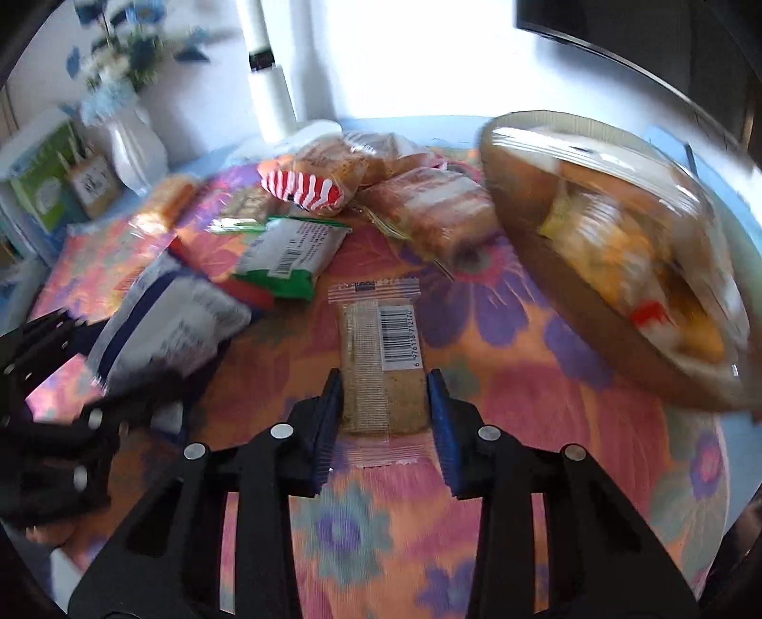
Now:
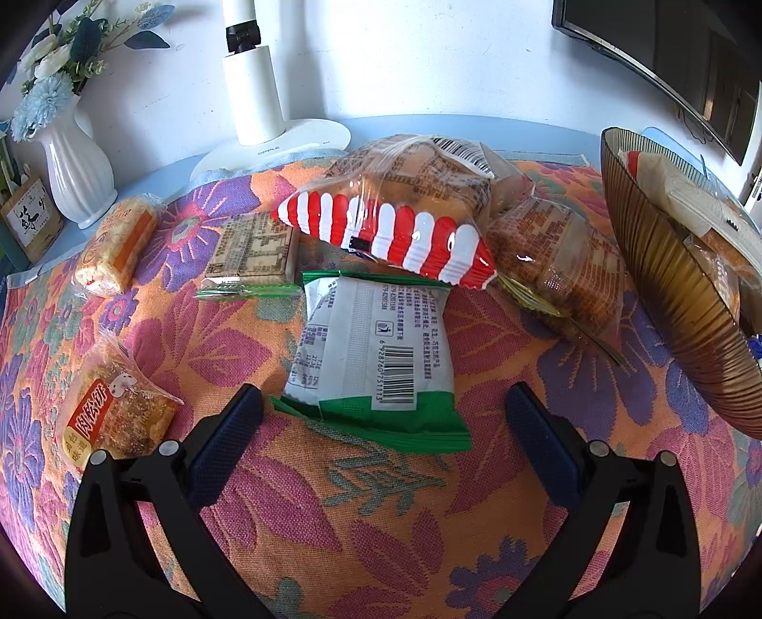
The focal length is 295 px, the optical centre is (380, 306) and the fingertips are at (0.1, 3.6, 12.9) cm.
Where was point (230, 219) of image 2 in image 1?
[239, 188]
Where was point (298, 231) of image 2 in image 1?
[271, 193]
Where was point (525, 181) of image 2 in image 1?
[430, 158]
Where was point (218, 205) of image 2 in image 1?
[236, 181]
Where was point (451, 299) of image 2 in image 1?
[353, 235]
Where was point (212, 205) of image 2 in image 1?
[232, 181]
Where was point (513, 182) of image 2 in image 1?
[415, 157]
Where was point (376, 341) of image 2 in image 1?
[285, 247]
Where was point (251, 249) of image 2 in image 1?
[244, 204]
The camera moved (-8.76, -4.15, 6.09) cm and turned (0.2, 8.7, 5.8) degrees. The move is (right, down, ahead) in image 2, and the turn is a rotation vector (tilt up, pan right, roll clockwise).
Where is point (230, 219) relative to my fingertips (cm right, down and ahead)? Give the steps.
Same point in image 1: (239, 188)
Lens distortion: too large to triangulate
Depth ≈ 14.8 cm
Right of the camera ≈ -8.6 cm
Down from the camera ≈ -5.0 cm
Offset = (right, down, depth) - fingertips = (-8.6, -5.0, 14.8) - (0.1, 3.6, 12.9) = (-8.7, -8.6, 1.9) cm
Between the fingers? no
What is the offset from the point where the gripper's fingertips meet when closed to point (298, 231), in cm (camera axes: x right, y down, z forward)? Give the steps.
Same point in image 1: (271, 193)
Lens distortion: too large to triangulate
Depth ≈ 14.9 cm
Right of the camera ≈ -4.4 cm
Down from the camera ≈ -4.0 cm
Offset = (right, down, depth) - fingertips = (-4.4, -4.0, 14.9) - (0.1, 3.6, 12.9) = (-4.5, -7.6, 2.0) cm
Between the fingers? no
